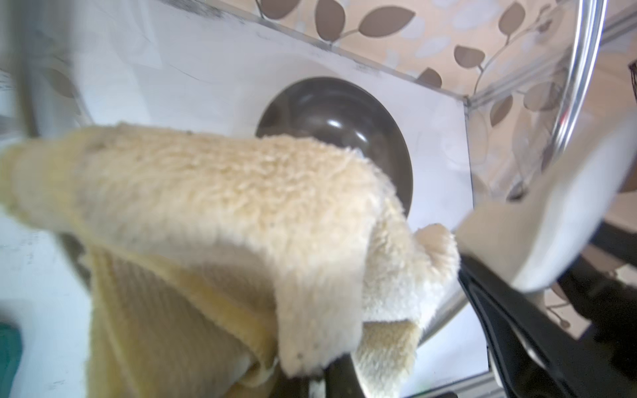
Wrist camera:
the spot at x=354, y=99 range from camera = 42.2 cm
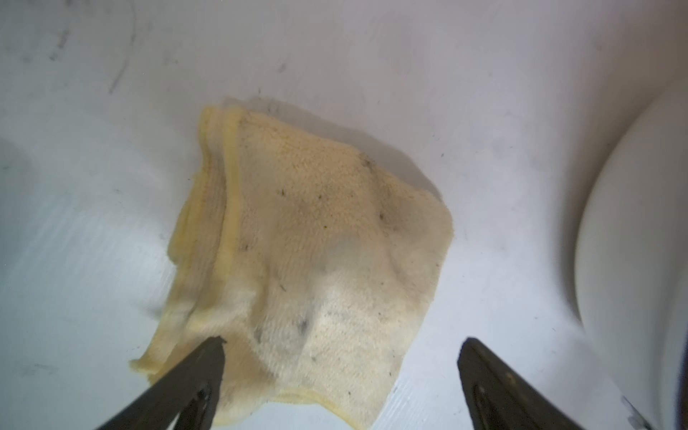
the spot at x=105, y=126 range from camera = 11.1 cm
